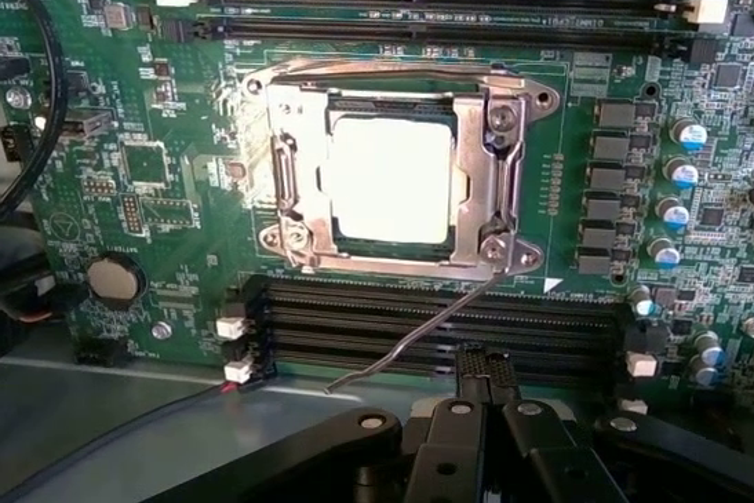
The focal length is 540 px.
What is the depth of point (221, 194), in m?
0.195
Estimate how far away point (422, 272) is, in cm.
19.7
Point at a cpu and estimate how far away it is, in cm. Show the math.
Location: (394, 179)
Edge pixels: (321, 178), (451, 182)
Span in pixels = sqrt((451 - 321)^2 + (182 - 178)^2) = 130 px
Actual span: about 4.3 cm
Depth = focal length * actual span / span in pixels = 540 * 4.3 / 130 = 17.9 cm
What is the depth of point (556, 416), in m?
0.105
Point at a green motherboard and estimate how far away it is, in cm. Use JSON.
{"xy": [139, 156], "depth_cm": 19.3}
